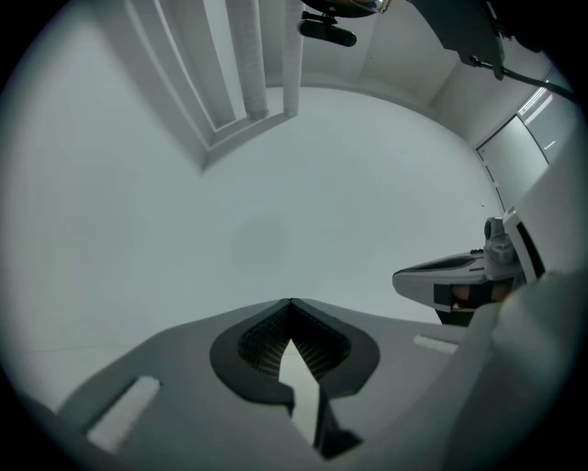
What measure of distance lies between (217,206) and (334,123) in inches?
33.96

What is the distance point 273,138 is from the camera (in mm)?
680

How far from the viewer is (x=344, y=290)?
1.635 ft

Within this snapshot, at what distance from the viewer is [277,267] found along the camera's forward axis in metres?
0.510

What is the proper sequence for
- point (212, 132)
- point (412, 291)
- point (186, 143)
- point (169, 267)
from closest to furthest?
1. point (412, 291)
2. point (169, 267)
3. point (186, 143)
4. point (212, 132)

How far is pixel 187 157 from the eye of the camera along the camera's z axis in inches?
19.88

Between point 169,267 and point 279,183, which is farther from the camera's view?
point 279,183

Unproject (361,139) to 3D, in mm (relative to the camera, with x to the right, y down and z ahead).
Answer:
(417, -588, 706)

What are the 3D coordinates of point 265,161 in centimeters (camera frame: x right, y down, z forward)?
(-14.2, -36.4, 63.4)

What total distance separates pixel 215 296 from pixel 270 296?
219 mm

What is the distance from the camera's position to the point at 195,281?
1.572 ft

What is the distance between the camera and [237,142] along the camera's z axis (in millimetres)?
675

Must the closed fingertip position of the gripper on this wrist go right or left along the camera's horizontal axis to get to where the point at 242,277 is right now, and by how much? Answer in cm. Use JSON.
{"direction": "left", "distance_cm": 20.3}

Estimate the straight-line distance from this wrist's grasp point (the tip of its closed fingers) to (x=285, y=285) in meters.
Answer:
0.410

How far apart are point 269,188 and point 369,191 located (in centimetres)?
47.5

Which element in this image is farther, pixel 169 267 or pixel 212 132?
pixel 212 132

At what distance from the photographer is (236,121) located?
28.71 inches

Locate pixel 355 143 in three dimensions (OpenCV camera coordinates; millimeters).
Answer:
(360, -533, 690)

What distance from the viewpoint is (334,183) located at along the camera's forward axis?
60.9 centimetres

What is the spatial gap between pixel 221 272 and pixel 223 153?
62.7 centimetres

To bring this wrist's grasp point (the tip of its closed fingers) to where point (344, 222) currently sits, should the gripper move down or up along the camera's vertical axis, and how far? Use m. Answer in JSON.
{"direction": "up", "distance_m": 0.107}

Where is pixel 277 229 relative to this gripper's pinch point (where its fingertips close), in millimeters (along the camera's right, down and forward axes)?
(-74, -74, 436)

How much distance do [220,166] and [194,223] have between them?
31.7 cm

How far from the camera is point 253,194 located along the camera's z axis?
58.5 centimetres

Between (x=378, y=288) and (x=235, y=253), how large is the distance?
59.9 cm

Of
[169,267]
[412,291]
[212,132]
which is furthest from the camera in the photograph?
[212,132]

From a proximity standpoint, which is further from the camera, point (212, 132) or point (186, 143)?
point (212, 132)
